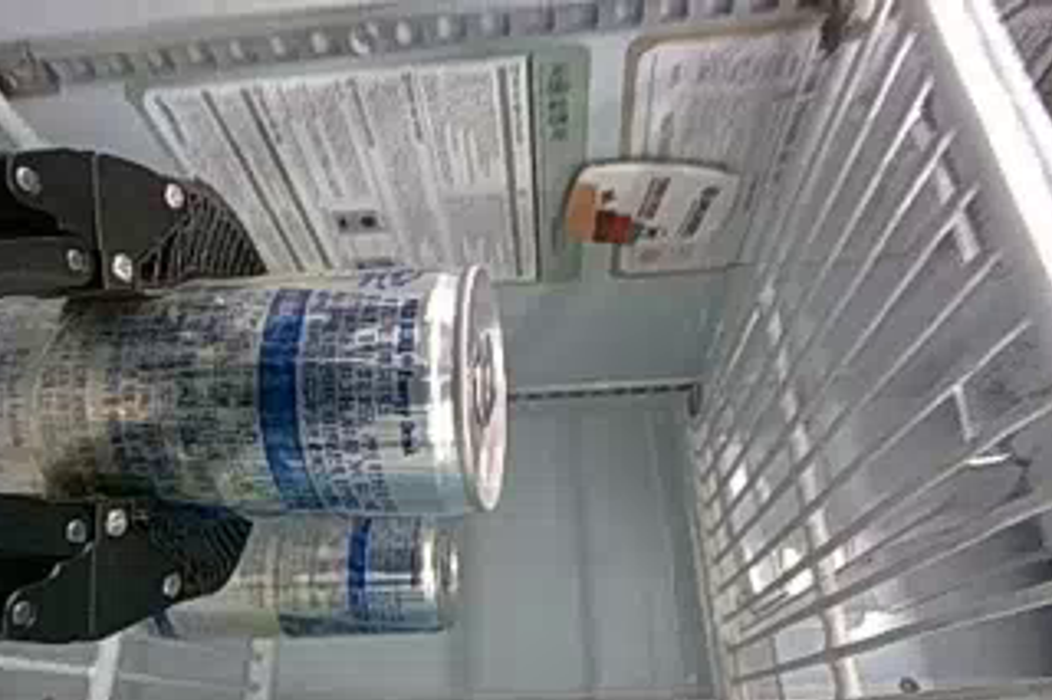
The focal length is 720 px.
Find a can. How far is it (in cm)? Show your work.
Pixel: (264, 396)
Edges: (198, 284), (198, 501)
Apparent span = 501 - 284 = 217 px
Real span ≈ 4.6 cm
Depth = focal length · real span / apparent span = 720 · 4.6 / 217 = 15.3 cm
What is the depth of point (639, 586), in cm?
45.5
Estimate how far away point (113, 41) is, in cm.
23.3
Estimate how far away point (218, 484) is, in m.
0.147
